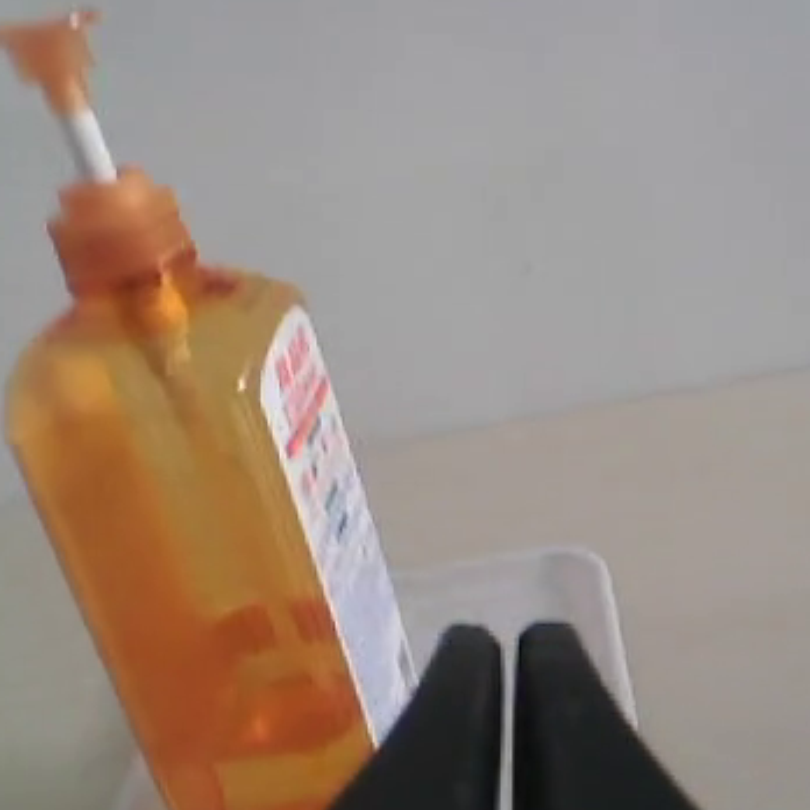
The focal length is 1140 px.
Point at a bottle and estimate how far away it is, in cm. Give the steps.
Position in the image: (171, 420)
Edges: (29, 487), (329, 387)
Span in the image = √((329 - 29)² + (487 - 387)²) = 316 px
Real span ≈ 9.3 cm
Depth = focal length · real span / span in the image = 1140 · 9.3 / 316 = 33.6 cm
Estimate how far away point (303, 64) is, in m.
0.598
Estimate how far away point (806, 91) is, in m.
0.606
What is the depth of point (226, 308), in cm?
32.6
